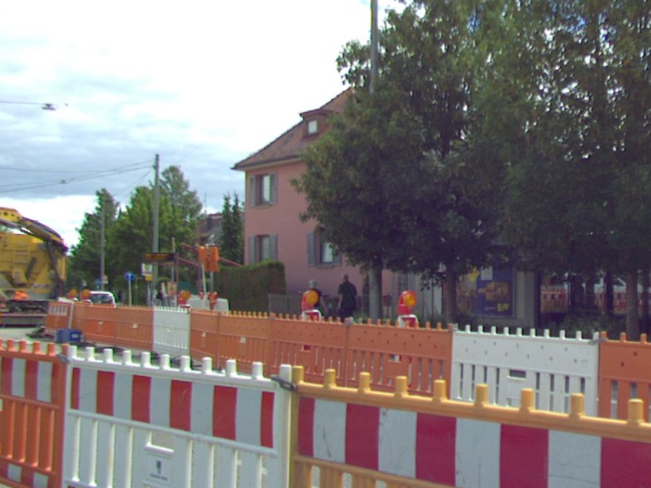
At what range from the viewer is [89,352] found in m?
18.5

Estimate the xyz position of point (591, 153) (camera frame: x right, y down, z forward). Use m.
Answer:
(5.16, -1.71, 14.63)

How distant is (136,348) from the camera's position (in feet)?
66.7

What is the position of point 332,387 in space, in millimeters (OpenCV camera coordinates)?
(118, 2021, 11400)

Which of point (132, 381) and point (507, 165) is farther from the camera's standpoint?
point (507, 165)

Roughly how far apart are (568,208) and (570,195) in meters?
0.84

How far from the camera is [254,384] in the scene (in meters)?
12.0

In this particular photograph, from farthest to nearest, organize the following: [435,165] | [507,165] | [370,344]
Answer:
[435,165] > [507,165] > [370,344]

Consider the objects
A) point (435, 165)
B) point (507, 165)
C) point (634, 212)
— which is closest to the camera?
point (634, 212)

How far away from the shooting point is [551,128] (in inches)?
602

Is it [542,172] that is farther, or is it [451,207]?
[451,207]

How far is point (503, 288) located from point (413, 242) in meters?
7.59

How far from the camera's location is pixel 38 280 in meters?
33.8

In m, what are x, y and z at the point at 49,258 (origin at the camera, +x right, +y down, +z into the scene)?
(-10.71, 0.60, 33.31)

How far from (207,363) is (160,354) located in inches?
92.9

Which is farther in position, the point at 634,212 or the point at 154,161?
the point at 154,161

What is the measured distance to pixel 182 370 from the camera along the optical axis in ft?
46.7

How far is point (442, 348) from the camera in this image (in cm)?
871

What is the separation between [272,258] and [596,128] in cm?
2310

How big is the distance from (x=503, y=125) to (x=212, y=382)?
8121 mm

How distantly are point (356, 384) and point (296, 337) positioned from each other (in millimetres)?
1718

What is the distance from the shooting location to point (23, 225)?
32427 mm

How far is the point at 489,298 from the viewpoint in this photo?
26463 mm
